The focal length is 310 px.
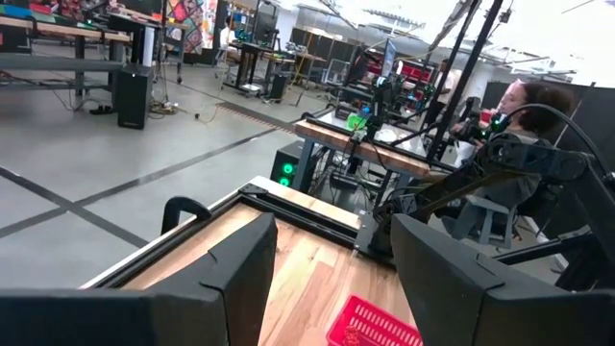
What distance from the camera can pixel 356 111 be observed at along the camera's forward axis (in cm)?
237.9

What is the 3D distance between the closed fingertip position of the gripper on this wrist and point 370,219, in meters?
0.76

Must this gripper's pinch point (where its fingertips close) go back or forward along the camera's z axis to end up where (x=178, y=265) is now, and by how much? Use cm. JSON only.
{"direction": "forward", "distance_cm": 42.7}

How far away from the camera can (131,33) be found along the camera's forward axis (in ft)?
11.82

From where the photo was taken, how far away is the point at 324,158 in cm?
293.2

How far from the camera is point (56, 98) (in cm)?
350.8

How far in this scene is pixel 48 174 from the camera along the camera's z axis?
219.7cm

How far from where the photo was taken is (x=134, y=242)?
1.80 meters

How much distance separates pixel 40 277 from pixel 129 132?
7.208 feet

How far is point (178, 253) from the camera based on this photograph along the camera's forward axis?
566 mm

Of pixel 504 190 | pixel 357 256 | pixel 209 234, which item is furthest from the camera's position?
pixel 504 190

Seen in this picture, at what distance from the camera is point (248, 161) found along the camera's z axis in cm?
342.7

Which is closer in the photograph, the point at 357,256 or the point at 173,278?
the point at 173,278

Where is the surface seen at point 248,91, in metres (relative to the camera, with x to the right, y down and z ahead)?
(-1.207, -1.655, 6.141)

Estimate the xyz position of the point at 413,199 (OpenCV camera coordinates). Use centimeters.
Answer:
(21.6, 4.9, 64.6)

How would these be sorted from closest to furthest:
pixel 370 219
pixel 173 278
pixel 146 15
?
1. pixel 173 278
2. pixel 370 219
3. pixel 146 15

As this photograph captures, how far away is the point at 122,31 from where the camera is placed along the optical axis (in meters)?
3.55

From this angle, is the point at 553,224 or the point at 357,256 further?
the point at 553,224

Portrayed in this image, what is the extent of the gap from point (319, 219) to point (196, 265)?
738 millimetres

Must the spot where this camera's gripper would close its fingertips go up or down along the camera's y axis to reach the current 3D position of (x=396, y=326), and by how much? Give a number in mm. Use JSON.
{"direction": "down", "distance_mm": 217}

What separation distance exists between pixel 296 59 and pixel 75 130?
3.87 m

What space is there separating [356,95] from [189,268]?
326.4 centimetres

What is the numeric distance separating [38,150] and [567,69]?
6.18 meters

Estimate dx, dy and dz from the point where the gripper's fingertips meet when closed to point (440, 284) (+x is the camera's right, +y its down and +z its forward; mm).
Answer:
(21, 7, -35)

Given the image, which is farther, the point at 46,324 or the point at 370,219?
the point at 370,219

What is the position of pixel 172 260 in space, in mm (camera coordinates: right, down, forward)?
(-241, 150, 545)

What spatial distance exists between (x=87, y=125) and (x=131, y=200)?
1553mm
